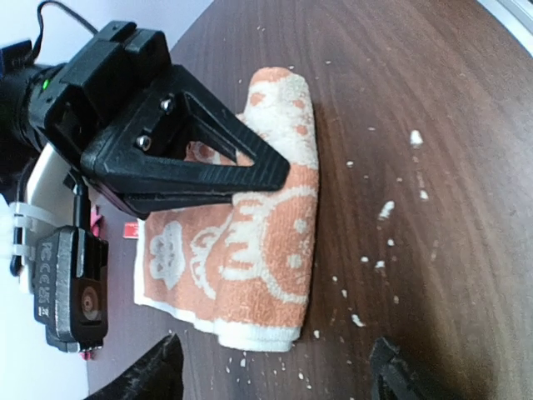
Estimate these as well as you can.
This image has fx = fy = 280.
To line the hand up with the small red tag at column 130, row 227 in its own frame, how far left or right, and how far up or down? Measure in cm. Left 18.4 cm, then down 6.7 cm
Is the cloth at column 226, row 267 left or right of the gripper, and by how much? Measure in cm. Left 2.1 cm
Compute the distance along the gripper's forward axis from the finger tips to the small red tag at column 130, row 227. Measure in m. 0.218 m
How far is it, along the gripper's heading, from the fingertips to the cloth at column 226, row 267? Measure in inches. 1.1 in
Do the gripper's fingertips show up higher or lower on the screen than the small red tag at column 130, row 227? Lower
